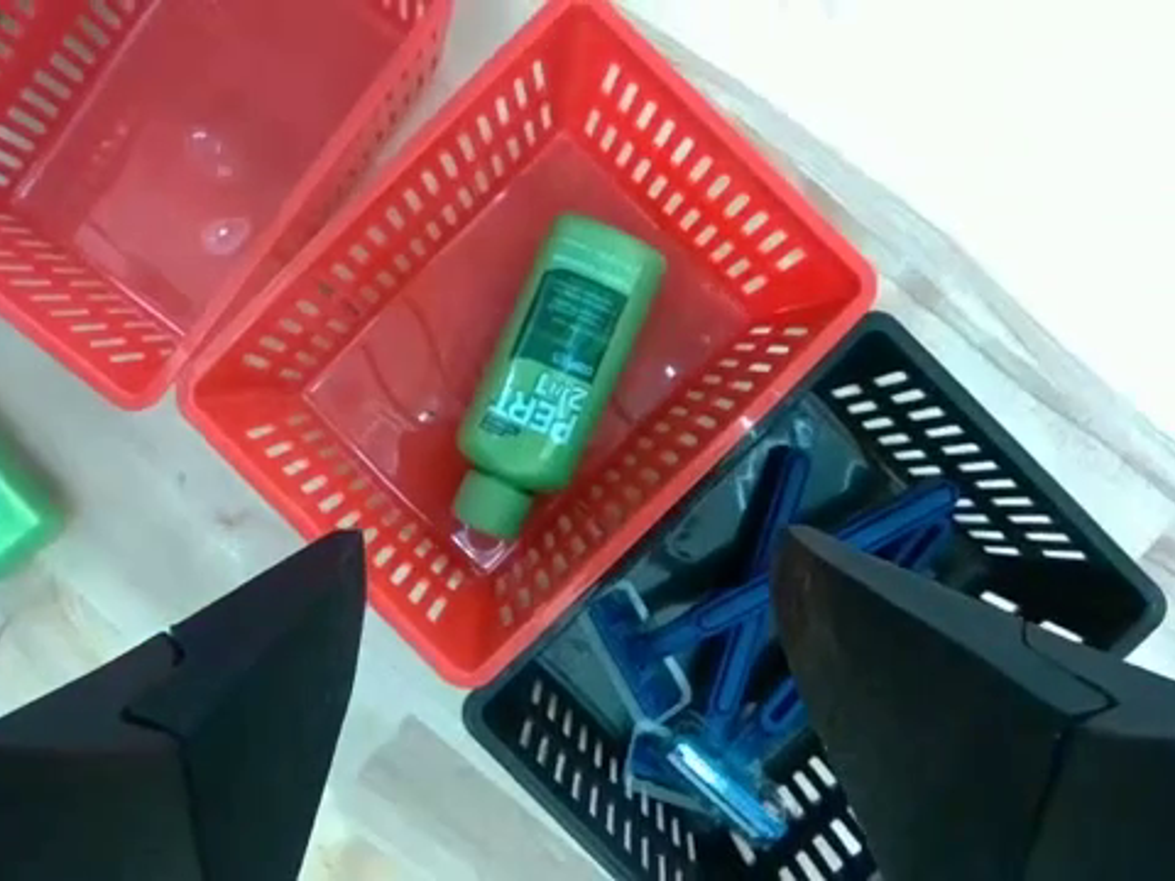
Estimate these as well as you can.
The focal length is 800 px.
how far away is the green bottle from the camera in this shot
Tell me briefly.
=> Close to 23.3cm.
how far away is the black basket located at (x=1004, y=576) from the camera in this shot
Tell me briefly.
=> Close to 24.5cm.
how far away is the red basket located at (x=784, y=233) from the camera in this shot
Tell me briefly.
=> Close to 21.3cm.
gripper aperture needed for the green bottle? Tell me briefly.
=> 3.6cm
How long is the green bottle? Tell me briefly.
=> 10.0cm, roughly.
